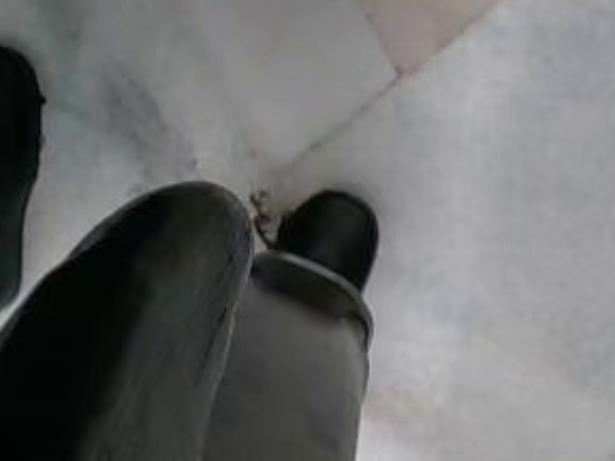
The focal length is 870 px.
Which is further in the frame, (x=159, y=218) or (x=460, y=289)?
(x=460, y=289)

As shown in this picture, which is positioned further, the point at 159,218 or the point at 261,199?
the point at 261,199

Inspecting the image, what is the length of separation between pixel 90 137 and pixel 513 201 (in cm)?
30.1

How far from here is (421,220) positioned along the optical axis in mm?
612

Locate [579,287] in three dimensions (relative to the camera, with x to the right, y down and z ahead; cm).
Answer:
(19.8, 4.1, 61.3)

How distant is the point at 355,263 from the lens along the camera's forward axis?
590 mm

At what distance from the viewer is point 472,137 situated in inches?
23.51

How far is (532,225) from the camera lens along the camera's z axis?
60.6 cm

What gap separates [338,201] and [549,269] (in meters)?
0.16

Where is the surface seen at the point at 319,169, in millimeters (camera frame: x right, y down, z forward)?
(9, -44, 611)

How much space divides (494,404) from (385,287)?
0.12 m

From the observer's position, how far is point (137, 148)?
619 mm

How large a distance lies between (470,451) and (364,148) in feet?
0.80

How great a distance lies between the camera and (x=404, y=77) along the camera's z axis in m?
0.59

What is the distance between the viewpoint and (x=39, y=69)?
2.015 feet

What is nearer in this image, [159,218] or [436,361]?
[159,218]

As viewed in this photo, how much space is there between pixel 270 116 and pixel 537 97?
18.7 centimetres

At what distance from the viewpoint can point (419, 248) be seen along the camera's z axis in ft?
2.02

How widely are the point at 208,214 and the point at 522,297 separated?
54.8 cm

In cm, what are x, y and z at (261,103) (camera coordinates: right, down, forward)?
(-3.1, -8.9, 60.6)

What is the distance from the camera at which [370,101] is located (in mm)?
599
